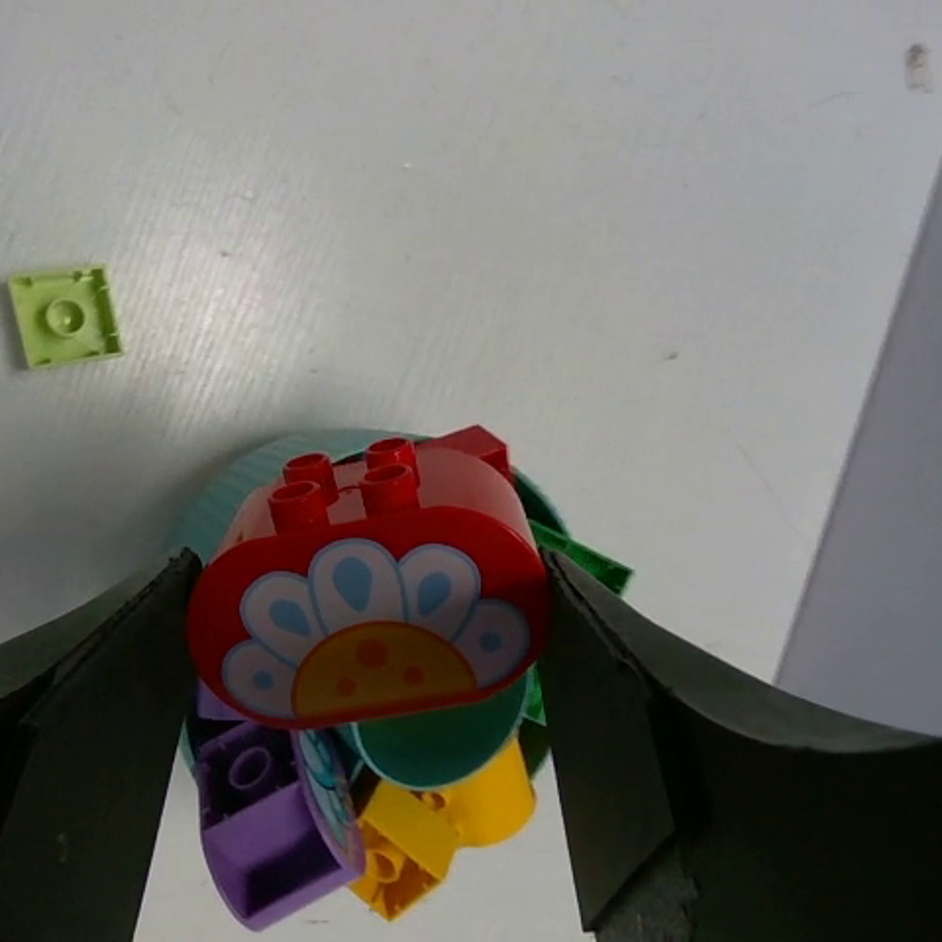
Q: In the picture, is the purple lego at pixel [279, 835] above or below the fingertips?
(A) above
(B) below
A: (B)
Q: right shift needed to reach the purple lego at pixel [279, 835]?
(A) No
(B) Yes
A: (A)
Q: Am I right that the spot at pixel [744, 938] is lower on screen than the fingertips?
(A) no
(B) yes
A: (B)
